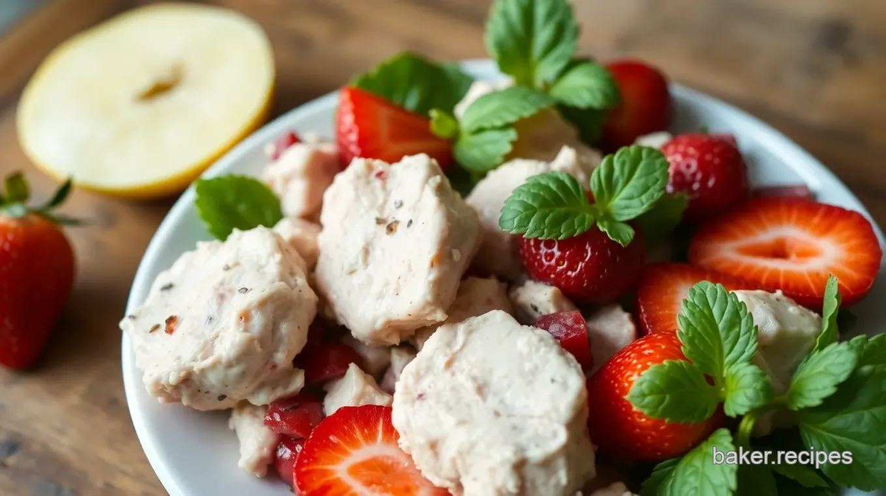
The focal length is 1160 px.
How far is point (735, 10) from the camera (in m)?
0.405
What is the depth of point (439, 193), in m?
0.259
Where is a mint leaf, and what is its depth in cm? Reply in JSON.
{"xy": [415, 83], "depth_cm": 33.4}
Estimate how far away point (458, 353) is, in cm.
24.4
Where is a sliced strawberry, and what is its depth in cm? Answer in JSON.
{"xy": [673, 291], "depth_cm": 26.9}
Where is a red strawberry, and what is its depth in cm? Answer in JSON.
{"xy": [634, 422], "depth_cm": 23.9}
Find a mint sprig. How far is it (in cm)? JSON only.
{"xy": [573, 206], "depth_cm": 26.2}
